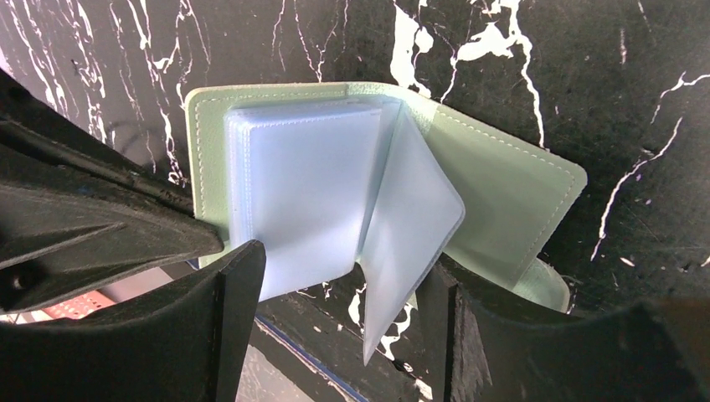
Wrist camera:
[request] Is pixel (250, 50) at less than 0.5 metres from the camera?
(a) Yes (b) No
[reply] (a)
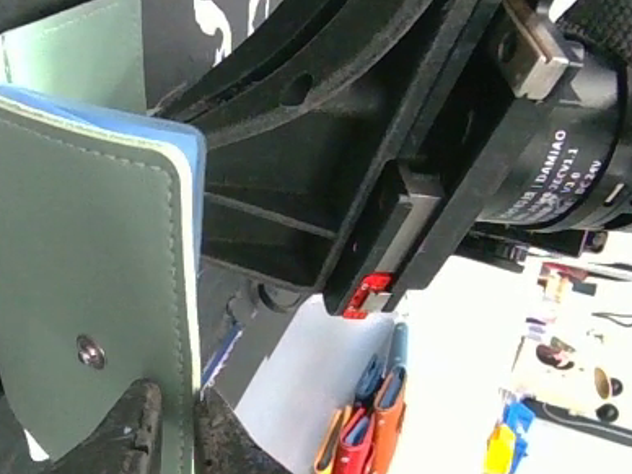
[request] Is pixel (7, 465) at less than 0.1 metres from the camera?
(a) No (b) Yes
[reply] (a)
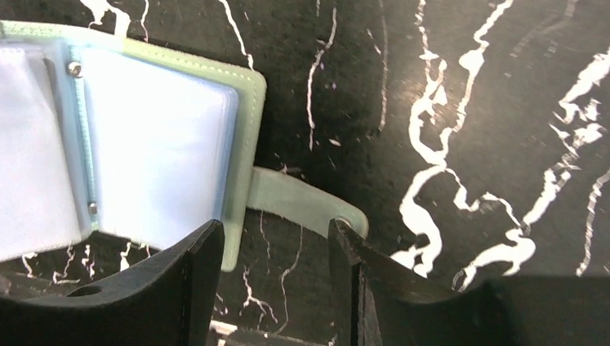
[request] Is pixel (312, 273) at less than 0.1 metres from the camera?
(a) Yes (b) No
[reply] (b)
